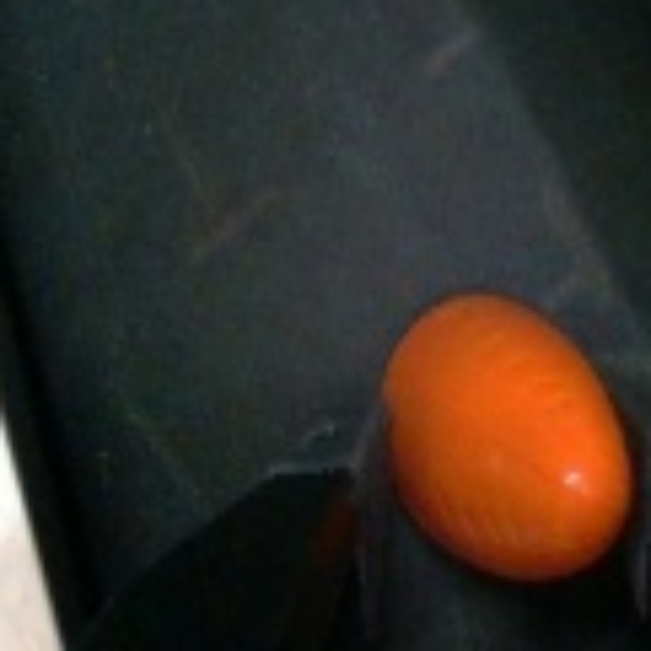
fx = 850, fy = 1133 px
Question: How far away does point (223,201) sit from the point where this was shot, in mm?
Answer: Depth: 146 mm.

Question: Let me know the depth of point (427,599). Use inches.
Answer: Around 5 in.

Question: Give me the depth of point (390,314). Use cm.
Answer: 14 cm, roughly.

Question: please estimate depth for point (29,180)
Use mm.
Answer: It's roughly 149 mm from the lens.

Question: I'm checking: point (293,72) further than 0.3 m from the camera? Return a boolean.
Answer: False

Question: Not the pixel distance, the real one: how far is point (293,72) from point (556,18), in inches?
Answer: I get 2 in.

